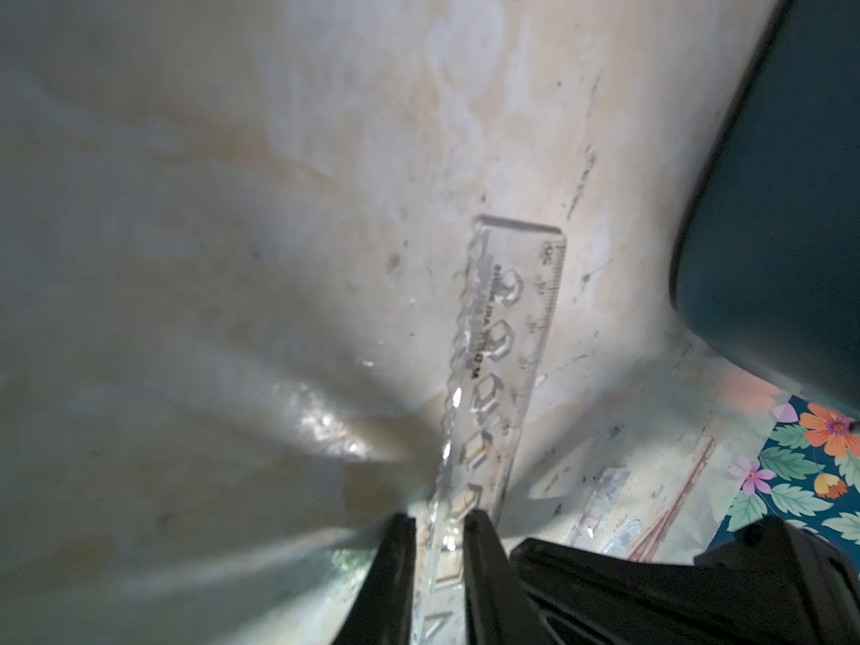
I need the approach-axis distance from the fingertips to the ruler at column 517, row 252. Report lengths in millimeters.
Answer: 18
Looking at the gripper, is the ruler at column 517, row 252 off to its left or its right?
Answer: right
